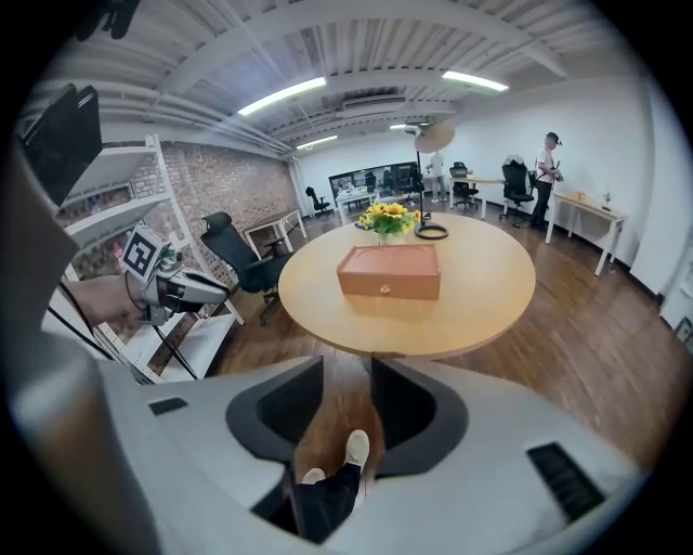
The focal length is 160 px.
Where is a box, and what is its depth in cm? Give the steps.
Location: (389, 271)
Opposite edges: (337, 272), (440, 272)
Size in the image = 440 - 337 = 103 px
Real size ≈ 23.2 cm
Distance = focal length · real size / size in the image = 160 · 23.2 / 103 = 36.0 cm
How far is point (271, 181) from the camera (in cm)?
380.9
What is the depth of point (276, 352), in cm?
118.0
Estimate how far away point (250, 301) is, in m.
1.92
